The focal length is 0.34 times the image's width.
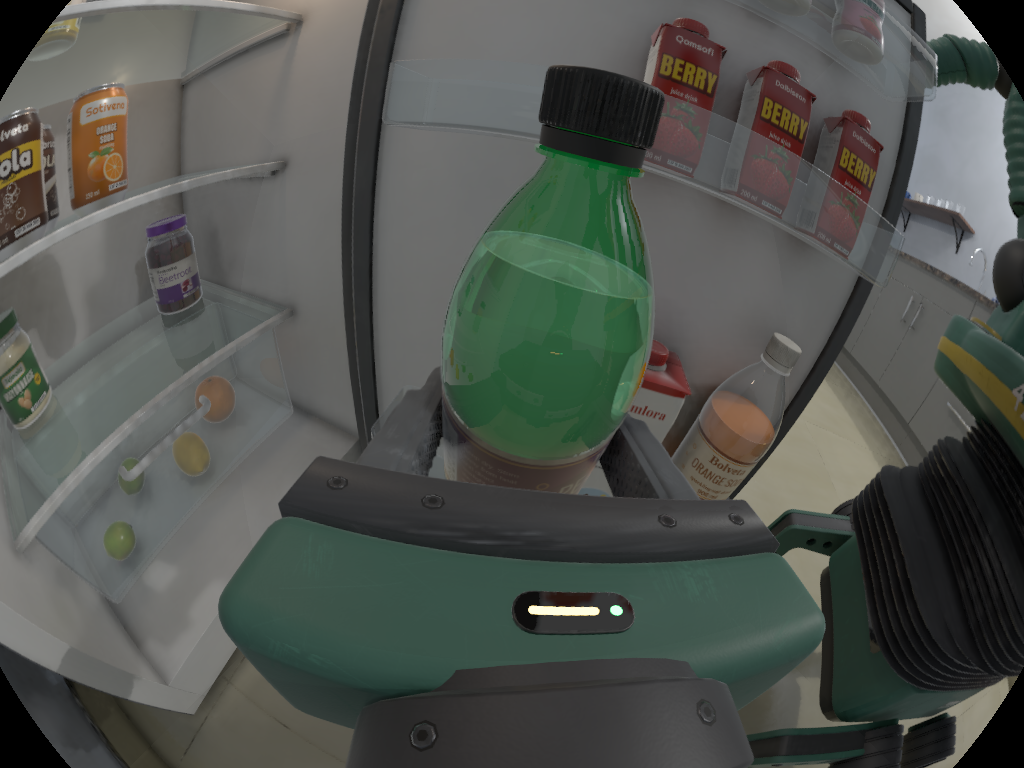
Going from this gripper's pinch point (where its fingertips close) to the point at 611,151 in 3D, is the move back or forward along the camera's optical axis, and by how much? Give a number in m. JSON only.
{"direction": "back", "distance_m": 0.119}

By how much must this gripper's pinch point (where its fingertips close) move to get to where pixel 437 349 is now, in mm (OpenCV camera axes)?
(-86, -45, 189)

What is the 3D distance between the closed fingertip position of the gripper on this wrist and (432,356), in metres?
0.220

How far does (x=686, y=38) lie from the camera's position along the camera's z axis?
127 millimetres

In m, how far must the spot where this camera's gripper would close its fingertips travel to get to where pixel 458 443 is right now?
0.065

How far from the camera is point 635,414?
0.883 ft

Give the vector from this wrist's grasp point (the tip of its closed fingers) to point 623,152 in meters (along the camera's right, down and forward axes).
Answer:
(0.020, -0.062, -0.118)

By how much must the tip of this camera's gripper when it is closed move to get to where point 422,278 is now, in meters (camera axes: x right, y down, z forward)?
(-0.094, -0.112, 0.145)

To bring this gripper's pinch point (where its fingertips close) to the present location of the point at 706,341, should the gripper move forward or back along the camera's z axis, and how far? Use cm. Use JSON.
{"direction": "forward", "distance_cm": 11.5}

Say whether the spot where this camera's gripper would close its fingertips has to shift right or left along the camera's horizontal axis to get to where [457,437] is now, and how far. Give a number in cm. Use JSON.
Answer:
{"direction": "left", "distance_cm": 2.6}

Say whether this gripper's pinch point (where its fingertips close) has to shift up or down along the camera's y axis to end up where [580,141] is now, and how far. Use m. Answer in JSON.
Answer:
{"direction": "up", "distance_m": 0.063}

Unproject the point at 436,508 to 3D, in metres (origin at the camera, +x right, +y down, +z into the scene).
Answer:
(-0.015, 0.024, 0.064)

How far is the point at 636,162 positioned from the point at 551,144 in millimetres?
21

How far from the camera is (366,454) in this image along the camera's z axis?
0.094m

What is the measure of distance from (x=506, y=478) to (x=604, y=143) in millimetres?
107

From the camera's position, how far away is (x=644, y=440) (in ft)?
0.422

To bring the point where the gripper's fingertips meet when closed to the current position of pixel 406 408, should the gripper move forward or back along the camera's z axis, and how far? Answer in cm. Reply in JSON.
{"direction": "back", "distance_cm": 6.0}

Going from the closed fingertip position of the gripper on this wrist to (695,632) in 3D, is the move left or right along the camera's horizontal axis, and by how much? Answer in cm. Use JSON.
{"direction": "right", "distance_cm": 2.3}

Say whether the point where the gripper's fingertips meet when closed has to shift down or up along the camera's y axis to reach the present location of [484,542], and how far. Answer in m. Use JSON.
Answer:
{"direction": "down", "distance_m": 0.020}
